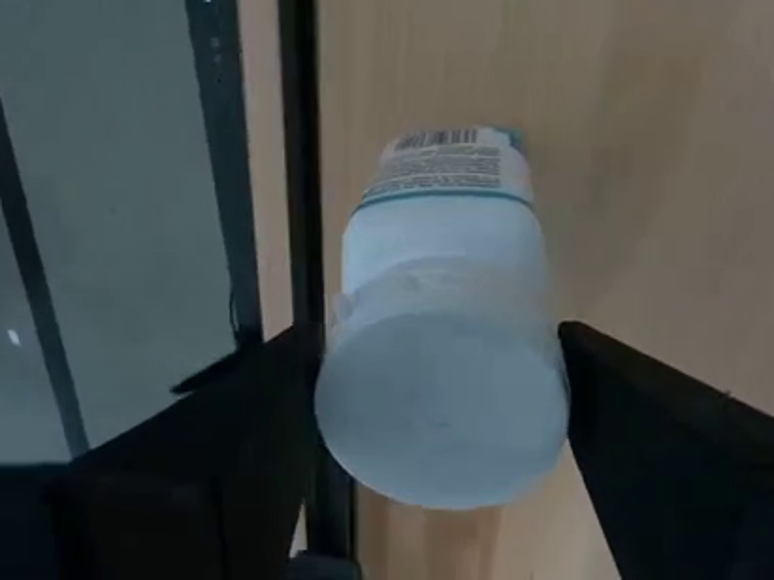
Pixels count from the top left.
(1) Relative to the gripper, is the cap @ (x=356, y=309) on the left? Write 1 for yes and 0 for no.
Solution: 1
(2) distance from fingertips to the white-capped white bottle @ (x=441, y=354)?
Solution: 24 millimetres
